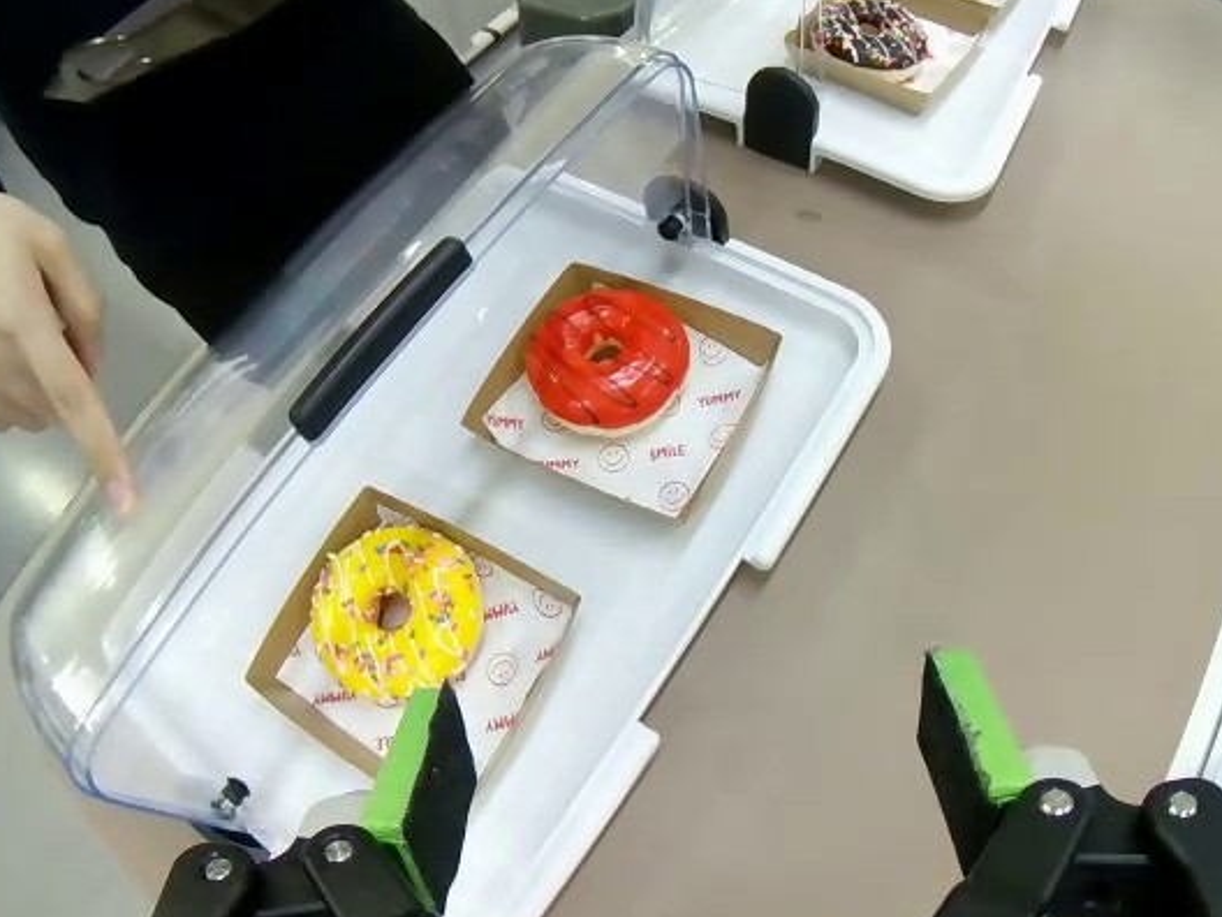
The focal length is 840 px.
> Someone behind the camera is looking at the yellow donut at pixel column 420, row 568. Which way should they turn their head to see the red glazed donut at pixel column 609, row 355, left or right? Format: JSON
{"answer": "right"}
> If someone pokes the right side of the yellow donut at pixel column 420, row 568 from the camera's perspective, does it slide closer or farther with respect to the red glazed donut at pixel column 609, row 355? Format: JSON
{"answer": "farther"}
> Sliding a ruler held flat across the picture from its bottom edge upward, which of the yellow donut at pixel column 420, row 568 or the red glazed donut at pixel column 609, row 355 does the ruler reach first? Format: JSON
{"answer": "the yellow donut"}
